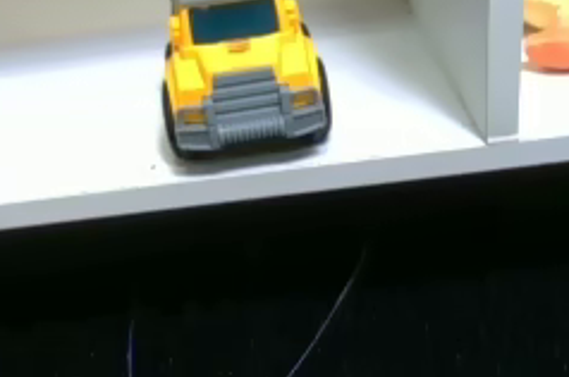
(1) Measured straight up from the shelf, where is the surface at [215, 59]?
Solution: About 3.8 cm.
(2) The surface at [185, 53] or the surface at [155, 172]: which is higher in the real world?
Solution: The surface at [185, 53].
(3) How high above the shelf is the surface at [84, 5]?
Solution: About 1.6 cm.
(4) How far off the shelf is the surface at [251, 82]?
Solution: About 3.1 cm.
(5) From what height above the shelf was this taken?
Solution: About 13.6 cm.
